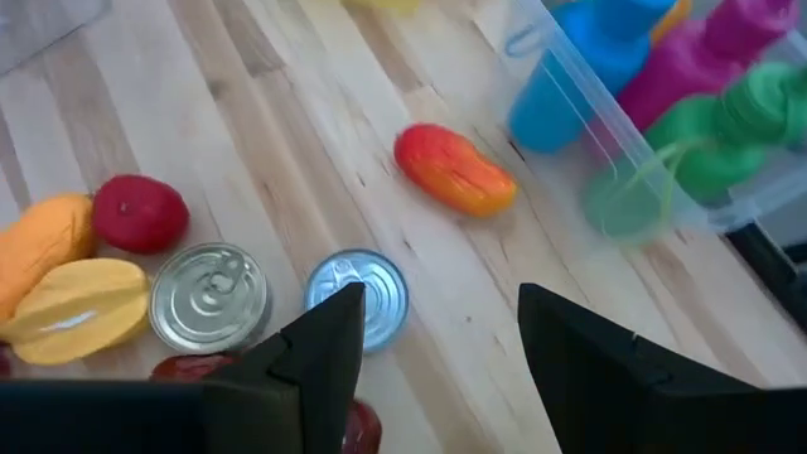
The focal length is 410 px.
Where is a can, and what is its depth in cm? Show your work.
Pixel: (211, 295)
Edges: (151, 298), (270, 298)
Apparent span = 270 - 151 = 119 px
Real span ≈ 8.7 cm
Distance from the camera = focal length × real span / apparent span = 410 × 8.7 / 119 = 30.0 cm
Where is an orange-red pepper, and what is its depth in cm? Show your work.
Pixel: (441, 162)
Edges: (405, 131), (499, 209)
Apparent span = √((499 - 405)² + (209 - 131)²) = 122 px
Real span ≈ 11.1 cm
Distance from the camera = focal length × real span / apparent span = 410 × 11.1 / 122 = 37.3 cm
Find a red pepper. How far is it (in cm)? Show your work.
Pixel: (141, 216)
Edges: (138, 252), (143, 176)
Apparent span = √((143 - 138)² + (252 - 176)²) = 76 px
Real span ≈ 6.0 cm
Distance from the camera = focal length × real span / apparent span = 410 × 6.0 / 76 = 32.4 cm
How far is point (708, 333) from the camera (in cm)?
38.6
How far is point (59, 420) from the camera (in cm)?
3.6
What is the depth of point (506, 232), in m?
0.398
